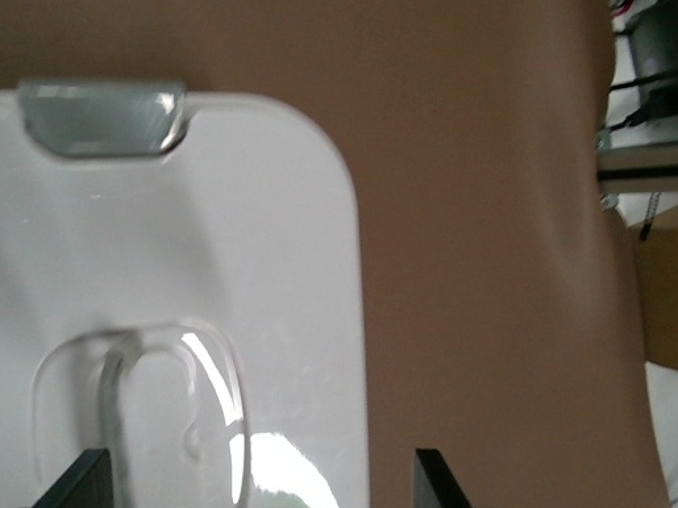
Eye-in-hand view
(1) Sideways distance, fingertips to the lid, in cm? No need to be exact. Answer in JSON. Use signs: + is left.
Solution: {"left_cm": 6}
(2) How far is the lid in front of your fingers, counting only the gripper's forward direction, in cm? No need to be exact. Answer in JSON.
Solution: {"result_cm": 9}
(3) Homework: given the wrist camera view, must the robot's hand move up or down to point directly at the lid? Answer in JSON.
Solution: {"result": "up"}
